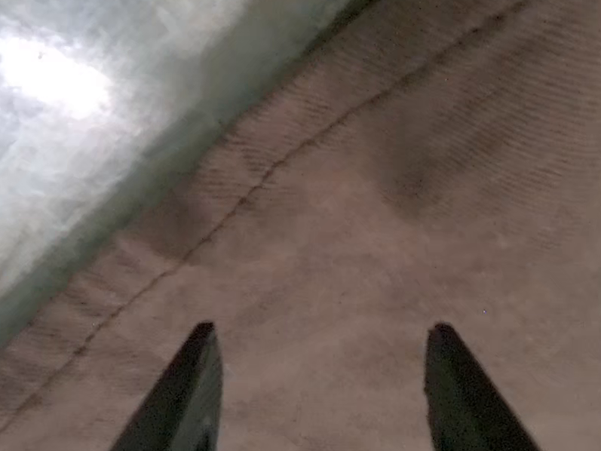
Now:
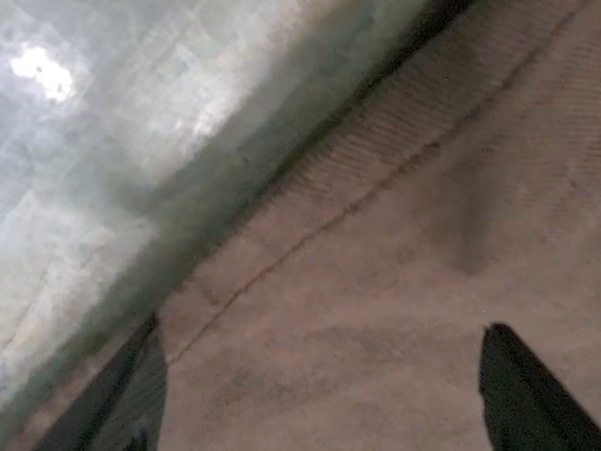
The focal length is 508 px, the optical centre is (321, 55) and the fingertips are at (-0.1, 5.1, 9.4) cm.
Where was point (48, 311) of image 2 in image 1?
[28, 265]
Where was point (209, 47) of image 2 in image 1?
[188, 12]
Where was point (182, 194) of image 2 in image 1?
[161, 154]
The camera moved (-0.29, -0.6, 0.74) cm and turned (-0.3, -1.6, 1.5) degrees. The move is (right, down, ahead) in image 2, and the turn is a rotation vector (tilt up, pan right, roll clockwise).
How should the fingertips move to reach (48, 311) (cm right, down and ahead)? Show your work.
Same point in image 1: (28, 265)
Lens distortion: small
Without the rotation = (28, 265) rotated by (0.3, 1.6, -1.5) degrees = (53, 266)
Disparity in y = 266 - 311 = -45 px
Pixels from centre = 266 - 55 = 211 px
Depth = (focal length · move down - pixels from centre · move ahead) / disparity = (508 · (-0.6) - 211 · 0.74) / (-45) = (-304.8 - 156.14) / (-45) = -460.94 / (-45) = 10.2 cm
Right of the camera ≈ -5.5 cm
Down from the camera ≈ 4.8 cm
From the fingertips = (right, down, depth) - fingertips = (-5.5, 4.8, 10.2) - (-0.1, 5.1, 9.4) = (-5.4, -0.3, 0.8) cm
Between the fingers? no
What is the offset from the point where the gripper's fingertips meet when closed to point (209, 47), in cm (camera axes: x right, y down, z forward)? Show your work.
Same point in image 1: (188, 12)
Lens distortion: small
Without the rotation = (188, 12) rotated by (0.3, 1.6, -1.5) degrees = (202, 13)
Disparity in y = 13 - 47 = -34 px
Pixels from centre = 13 - 55 = -42 px
Depth = (focal length · move down - pixels from centre · move ahead) / disparity = (508 · (-0.6) - (-42) · 0.74) / (-34) = (-304.8 - (-31.08)) / (-34) = -273.72 / (-34) = 8.1 cm
Right of the camera = (x - centre x) · depth / focal length = (209 - 321) · 8.1 / 508 = -1.8 cm
Down from the camera = (y - centre y) · depth / focal length = (47 - 55) · 8.1 / 508 = -0.1 cm
From the fingertips = (right, down, depth) - fingertips = (-1.8, -0.1, 8.1) - (-0.1, 5.1, 9.4) = (-1.7, -5.2, -1.3) cm
Between the fingers? no
